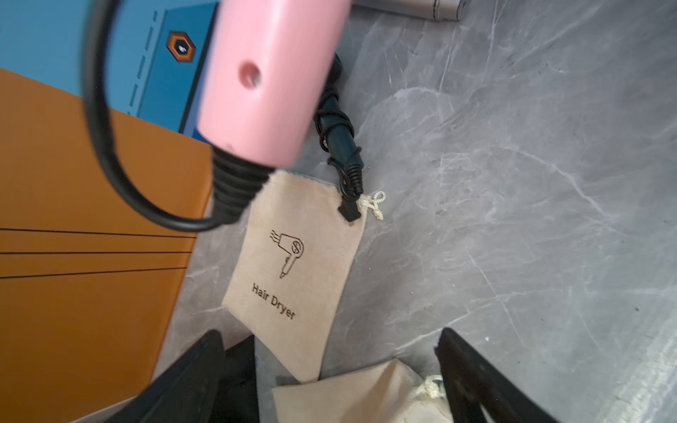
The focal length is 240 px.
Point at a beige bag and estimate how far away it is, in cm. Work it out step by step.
Position in the image: (299, 247)
Edge pixels: (268, 347), (319, 182)
Apparent size = √((319 - 268)² + (347 - 182)²) = 173 px
Real size ≈ 23.9 cm
Depth = focal length · real size / apparent size = 240 · 23.9 / 173 = 33.2 cm
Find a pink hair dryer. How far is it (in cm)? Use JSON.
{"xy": [276, 38], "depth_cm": 5.9}
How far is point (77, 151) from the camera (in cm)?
36.4
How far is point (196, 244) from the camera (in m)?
0.511
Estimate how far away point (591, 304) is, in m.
0.177
